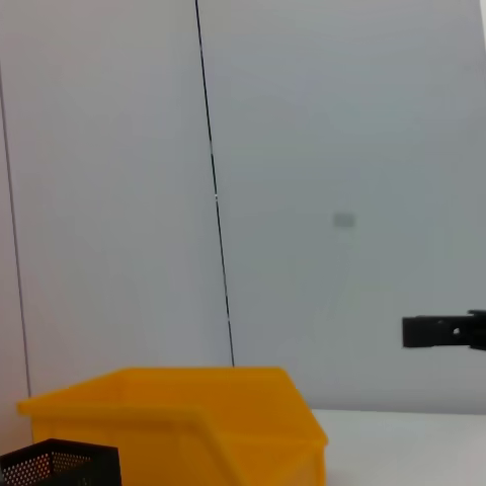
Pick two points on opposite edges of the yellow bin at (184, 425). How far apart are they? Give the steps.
Real span ~ 23.5 cm
Edge pixels: (32, 426), (319, 426)
Apparent span = 319 - 32 = 287 px
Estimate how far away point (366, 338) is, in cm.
84.6
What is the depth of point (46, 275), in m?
0.635
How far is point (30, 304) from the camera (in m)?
0.614
